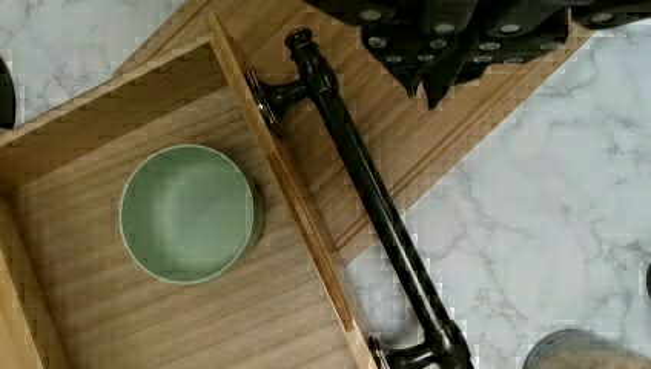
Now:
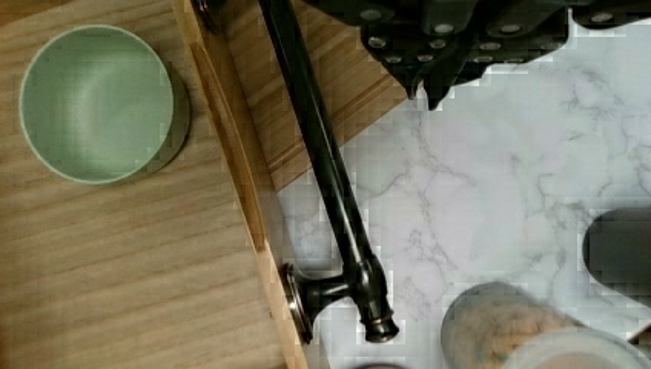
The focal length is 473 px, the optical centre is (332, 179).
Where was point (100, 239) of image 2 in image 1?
[193, 330]
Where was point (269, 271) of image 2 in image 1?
[361, 349]
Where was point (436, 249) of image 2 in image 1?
[505, 304]
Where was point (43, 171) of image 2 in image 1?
[138, 274]
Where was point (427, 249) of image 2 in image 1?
[496, 305]
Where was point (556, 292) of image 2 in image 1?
[628, 331]
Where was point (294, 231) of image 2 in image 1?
[366, 302]
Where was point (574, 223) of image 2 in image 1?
[635, 263]
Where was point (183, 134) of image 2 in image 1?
[259, 227]
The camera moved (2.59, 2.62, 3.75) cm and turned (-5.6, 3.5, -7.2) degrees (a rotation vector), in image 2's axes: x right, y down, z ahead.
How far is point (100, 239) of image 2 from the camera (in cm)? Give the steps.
In image 1: (193, 330)
Lens distortion: small
Corrected for the turn = (193, 330) rotated by (5.6, -3.5, 7.2) degrees = (150, 263)
Parallax in x = 150 - 100 = 50 px
Pixels from centre = 150 - 332 = -182 px
Depth = (focal length × move right - pixels from centre × move ahead) / parallax = (473 × 2.59 - (-182) × 3.75) / 50 = (1225.07 - (-682.5)) / 50 = 1907.57 / 50 = 38.2 cm
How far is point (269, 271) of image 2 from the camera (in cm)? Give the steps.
In image 1: (361, 349)
Lens distortion: small
Corrected for the turn = (361, 349) rotated by (5.6, -3.5, 7.2) degrees = (314, 299)
Parallax in x = 314 - 269 = 45 px
Pixels from centre = 314 - 332 = -18 px
Depth = (focal length × move right - pixels from centre × move ahead) / parallax = (473 × 2.59 - (-18) × 3.75) / 45 = (1225.07 - (-67.5)) / 45 = 1292.57 / 45 = 28.7 cm
